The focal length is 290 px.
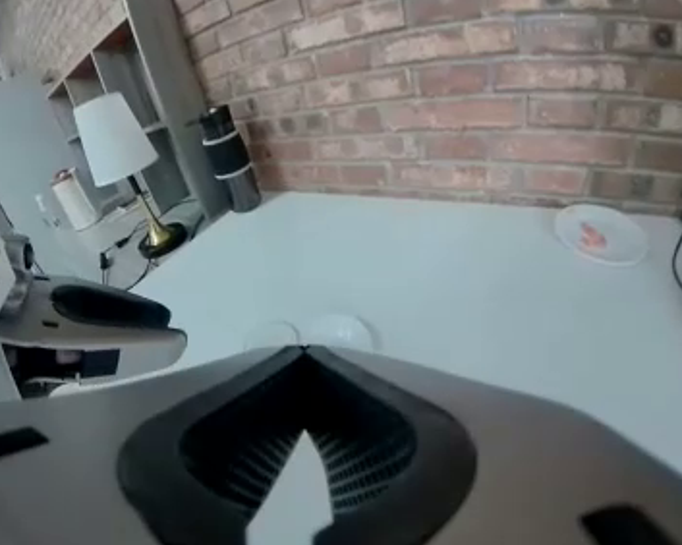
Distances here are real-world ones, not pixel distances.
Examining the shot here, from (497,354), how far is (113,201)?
1.353m

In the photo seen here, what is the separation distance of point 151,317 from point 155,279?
380 mm

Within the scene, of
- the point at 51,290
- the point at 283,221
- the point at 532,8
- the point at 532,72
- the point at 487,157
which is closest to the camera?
the point at 51,290

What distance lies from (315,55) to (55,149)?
5.270ft

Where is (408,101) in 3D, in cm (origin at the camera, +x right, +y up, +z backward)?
(12.4, 28.8, -44.5)

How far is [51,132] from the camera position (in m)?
0.983

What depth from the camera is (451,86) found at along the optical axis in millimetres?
400

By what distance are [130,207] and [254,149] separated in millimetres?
596

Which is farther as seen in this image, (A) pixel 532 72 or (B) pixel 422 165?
(B) pixel 422 165

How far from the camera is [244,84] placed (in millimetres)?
543

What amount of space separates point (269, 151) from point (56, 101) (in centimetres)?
107.1

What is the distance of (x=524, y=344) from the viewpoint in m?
0.309

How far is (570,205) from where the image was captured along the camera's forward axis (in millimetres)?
446

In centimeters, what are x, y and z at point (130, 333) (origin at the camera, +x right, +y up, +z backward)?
(-12.2, -4.2, -15.1)

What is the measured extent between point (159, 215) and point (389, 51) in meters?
0.804

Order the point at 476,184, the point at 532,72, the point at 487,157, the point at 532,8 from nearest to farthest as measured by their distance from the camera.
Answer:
the point at 532,8 → the point at 532,72 → the point at 487,157 → the point at 476,184

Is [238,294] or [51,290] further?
[238,294]

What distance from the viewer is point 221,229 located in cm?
62.8

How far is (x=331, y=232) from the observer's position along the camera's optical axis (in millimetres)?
540

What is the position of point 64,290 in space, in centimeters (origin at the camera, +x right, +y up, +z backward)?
(-19.2, -2.4, -15.8)

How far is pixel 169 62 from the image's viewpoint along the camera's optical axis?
0.487 metres

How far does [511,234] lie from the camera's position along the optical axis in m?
0.440
